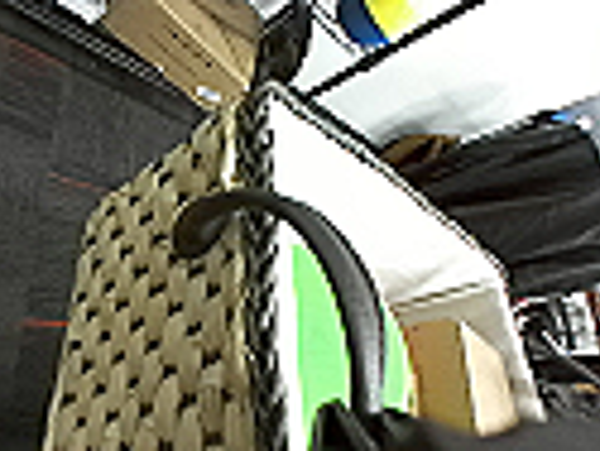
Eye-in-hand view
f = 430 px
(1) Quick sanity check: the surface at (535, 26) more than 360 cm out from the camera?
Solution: no
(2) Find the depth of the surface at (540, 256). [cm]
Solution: 143.3 cm
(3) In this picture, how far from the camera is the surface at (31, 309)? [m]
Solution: 0.821 m
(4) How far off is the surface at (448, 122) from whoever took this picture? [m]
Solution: 1.944 m
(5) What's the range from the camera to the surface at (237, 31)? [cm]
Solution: 103.2 cm
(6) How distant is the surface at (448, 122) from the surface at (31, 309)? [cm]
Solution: 174.6 cm
